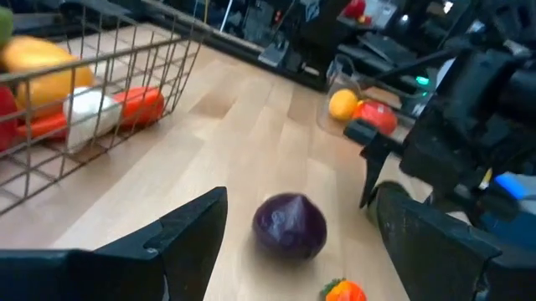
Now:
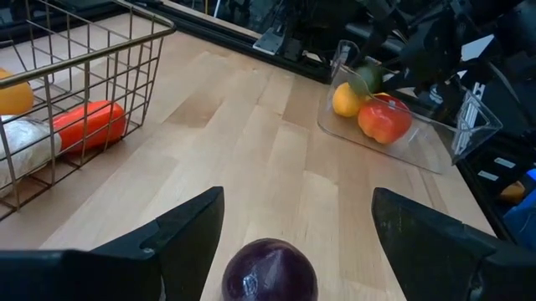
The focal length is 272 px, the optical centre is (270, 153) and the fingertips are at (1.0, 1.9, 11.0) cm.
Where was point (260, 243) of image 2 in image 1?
[282, 194]
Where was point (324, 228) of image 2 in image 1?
[326, 200]
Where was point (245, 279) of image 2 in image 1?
[274, 214]
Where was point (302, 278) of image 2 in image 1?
[317, 220]
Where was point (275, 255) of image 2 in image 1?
[296, 200]
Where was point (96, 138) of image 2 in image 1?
[144, 115]
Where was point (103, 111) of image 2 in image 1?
[152, 93]
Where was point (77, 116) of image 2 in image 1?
[133, 94]
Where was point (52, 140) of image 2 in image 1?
[120, 109]
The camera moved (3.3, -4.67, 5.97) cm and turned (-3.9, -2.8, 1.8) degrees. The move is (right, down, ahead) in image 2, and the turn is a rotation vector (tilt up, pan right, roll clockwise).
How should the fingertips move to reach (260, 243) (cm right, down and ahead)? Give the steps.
Match in image 1: (282, 194)
Lens distortion: small
Without the rotation = (282, 194) rotated by (3.9, 2.8, -1.8) degrees = (296, 175)
Disparity in y = 175 − 243 = -68 px
Pixels from centre = 175 − 153 = 22 px
Depth = (focal length × move down − pixels from centre × move ahead) ÷ disparity = (272 × (-4.67) − 22 × 5.97) ÷ (-68) = (-1270.24 − 131.34) ÷ (-68) = -1401.58 ÷ (-68) = 20.6 cm
Right of the camera = (x − centre x) × depth ÷ focal length = (260 − 270) × 20.6 ÷ 272 = -0.8 cm
Down from the camera = (y − centre y) × depth ÷ focal length = (243 − 153) × 20.6 ÷ 272 = 6.8 cm
Offset = (right, down, depth) − fingertips = (-0.8, 6.8, 20.6) − (1.0, 1.9, 11.0) = (-1.8, 4.9, 9.6) cm
Between the fingers? no
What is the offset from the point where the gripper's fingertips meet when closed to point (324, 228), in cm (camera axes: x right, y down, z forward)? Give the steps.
Match in image 1: (326, 200)
Lens distortion: small
Without the rotation = (326, 200) rotated by (3.9, 2.8, -1.8) degrees = (341, 180)
Disparity in y = 180 − 228 = -48 px
Pixels from centre = 180 − 153 = 27 px
Depth = (focal length × move down − pixels from centre × move ahead) ÷ disparity = (272 × (-4.67) − 27 × 5.97) ÷ (-48) = (-1270.24 − 161.19) ÷ (-48) = -1431.43 ÷ (-48) = 29.8 cm
Right of the camera = (x − centre x) × depth ÷ focal length = (324 − 270) × 29.8 ÷ 272 = 5.9 cm
Down from the camera = (y − centre y) × depth ÷ focal length = (228 − 153) × 29.8 ÷ 272 = 8.2 cm
Offset = (right, down, depth) − fingertips = (5.9, 8.2, 29.8) − (1.0, 1.9, 11.0) = (4.9, 6.3, 18.8) cm
Between the fingers? no
